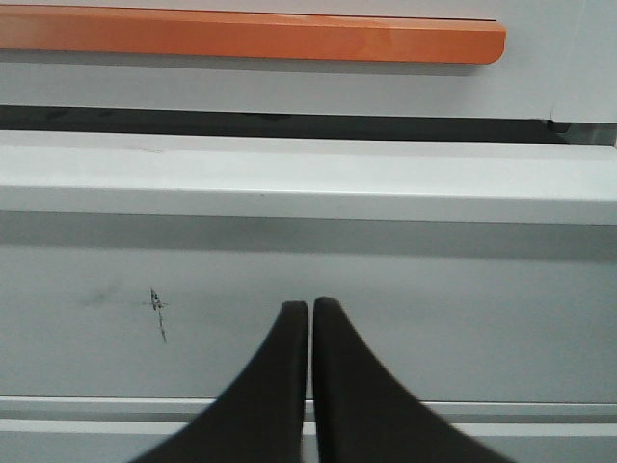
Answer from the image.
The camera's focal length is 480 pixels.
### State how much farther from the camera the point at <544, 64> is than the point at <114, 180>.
Roughly 1.8 in.

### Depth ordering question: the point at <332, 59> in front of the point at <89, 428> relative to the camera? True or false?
True.

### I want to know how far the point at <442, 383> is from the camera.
Roughly 13.9 in.

